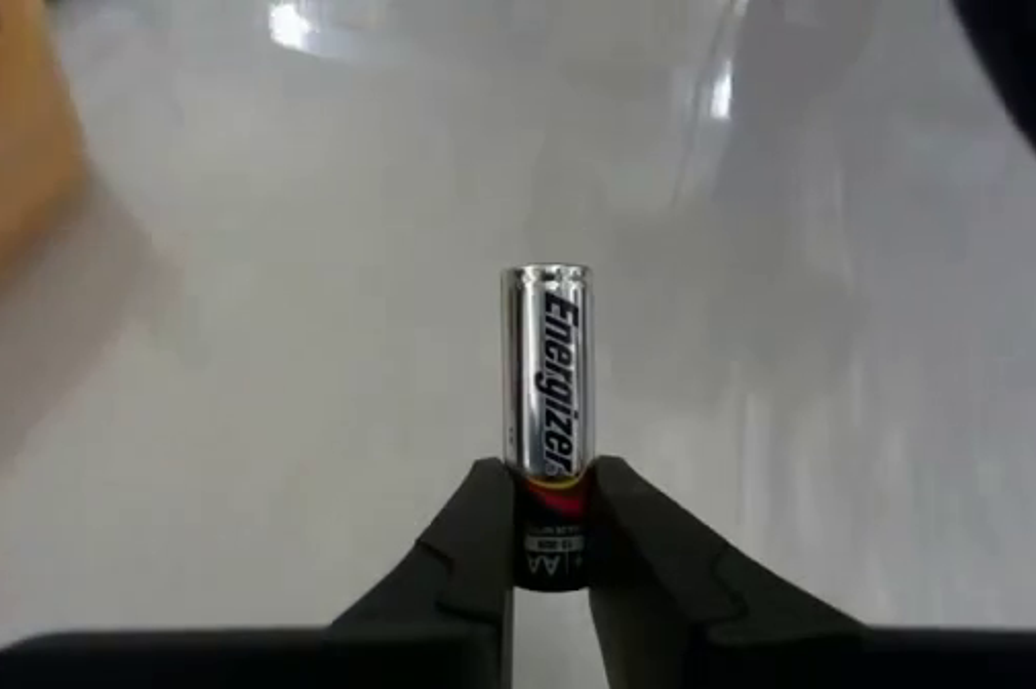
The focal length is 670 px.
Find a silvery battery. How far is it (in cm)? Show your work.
Location: (546, 288)
Edges: (546, 265), (551, 589)
Span in pixels = √((551 - 546)² + (589 - 265)²) = 324 px
True span ≈ 4.6 cm
Distance from the camera = focal length × true span / span in pixels = 670 × 4.6 / 324 = 9.5 cm
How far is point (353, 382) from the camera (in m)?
0.163
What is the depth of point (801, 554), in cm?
14.0
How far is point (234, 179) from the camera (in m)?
0.208
